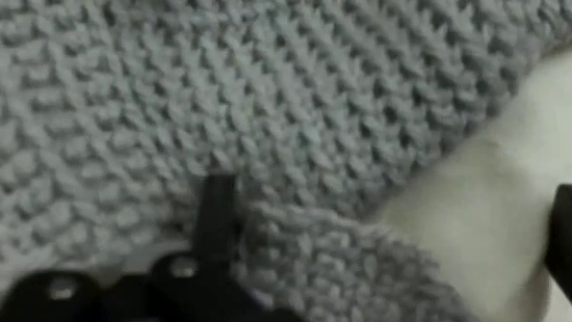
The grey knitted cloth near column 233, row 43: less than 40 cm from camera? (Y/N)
Y
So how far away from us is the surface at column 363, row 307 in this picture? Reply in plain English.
About 16.2 cm from the camera.
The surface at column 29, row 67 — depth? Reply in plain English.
Its depth is about 16.2 cm.
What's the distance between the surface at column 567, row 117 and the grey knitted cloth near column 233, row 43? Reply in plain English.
About 9.0 cm.
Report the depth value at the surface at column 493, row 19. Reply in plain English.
Roughly 17.7 cm.
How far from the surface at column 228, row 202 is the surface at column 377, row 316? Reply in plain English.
Around 4.5 cm, point to point.
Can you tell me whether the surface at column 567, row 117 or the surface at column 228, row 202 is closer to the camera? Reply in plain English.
The closer one is the surface at column 228, row 202.
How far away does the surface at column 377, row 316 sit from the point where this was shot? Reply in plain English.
It's 16.2 cm away.
